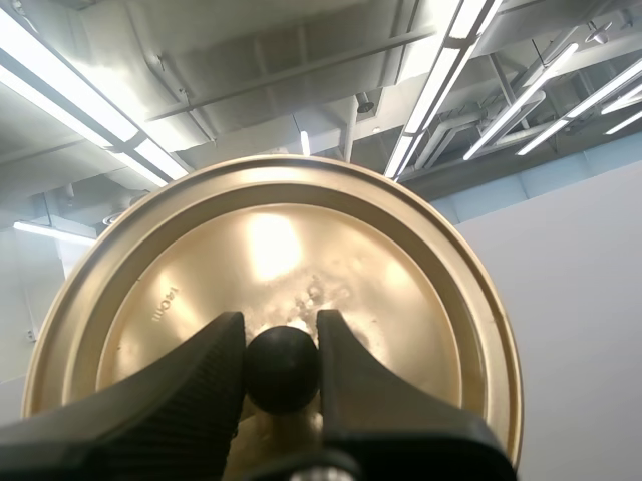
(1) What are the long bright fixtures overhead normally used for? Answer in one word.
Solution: Lighting
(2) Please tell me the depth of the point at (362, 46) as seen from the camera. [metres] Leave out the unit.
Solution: 2.13
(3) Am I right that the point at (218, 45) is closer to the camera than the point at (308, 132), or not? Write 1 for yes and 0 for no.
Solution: 1
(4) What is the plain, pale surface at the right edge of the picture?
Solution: It is a light grey or white wall or partition.
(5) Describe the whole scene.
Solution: A round, shiny gold-coloured lid with a dark knob is held up close to the camera between two dark gripper fingers. Behind it is an indoor space seen from below, with a pale wall on the right. Pipes and long strip lights run across the ceiling.
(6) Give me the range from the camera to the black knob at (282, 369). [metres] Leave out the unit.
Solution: 0.12
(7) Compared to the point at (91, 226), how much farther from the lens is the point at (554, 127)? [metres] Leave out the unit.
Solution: 0.78
